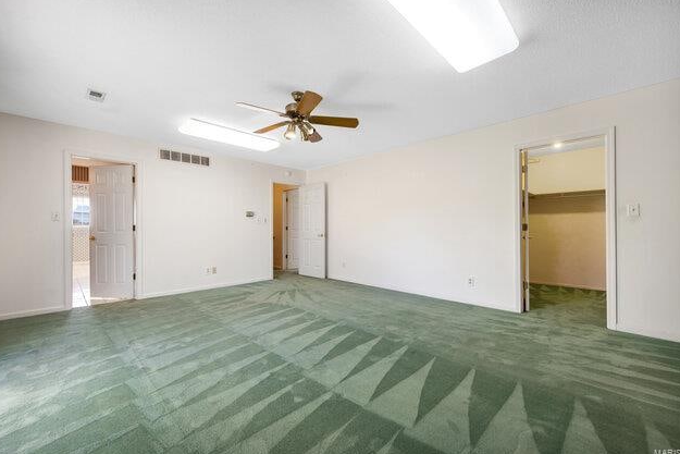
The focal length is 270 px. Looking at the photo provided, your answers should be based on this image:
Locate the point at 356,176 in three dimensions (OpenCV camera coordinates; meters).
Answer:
(0.34, -1.03, 5.62)

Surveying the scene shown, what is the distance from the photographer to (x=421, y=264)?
15.0 feet

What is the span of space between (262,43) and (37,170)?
3722 millimetres

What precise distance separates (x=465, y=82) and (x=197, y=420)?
342cm

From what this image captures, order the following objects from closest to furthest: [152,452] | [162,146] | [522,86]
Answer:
[152,452] → [522,86] → [162,146]

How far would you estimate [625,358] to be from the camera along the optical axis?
2.30m

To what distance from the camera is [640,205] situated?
2.81 metres

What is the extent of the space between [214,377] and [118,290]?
345 centimetres

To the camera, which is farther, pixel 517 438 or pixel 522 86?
pixel 522 86

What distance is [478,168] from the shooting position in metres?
3.92

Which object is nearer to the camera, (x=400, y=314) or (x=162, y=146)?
(x=400, y=314)

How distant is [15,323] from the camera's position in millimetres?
3178

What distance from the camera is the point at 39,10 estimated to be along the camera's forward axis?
1.76 metres

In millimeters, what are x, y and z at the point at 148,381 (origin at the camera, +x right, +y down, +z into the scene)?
(-1404, 1134, 1992)

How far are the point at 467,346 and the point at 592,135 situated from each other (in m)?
2.75

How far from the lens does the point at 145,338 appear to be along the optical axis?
2.77m

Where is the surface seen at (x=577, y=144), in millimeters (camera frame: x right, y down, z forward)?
(2967, -1033, 3435)

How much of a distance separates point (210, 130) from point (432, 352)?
3745mm

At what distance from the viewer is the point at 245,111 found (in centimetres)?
326

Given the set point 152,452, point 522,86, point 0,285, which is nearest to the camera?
point 152,452

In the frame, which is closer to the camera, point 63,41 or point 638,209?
point 63,41

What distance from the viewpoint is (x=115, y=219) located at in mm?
4352

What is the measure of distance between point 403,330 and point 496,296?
167 cm
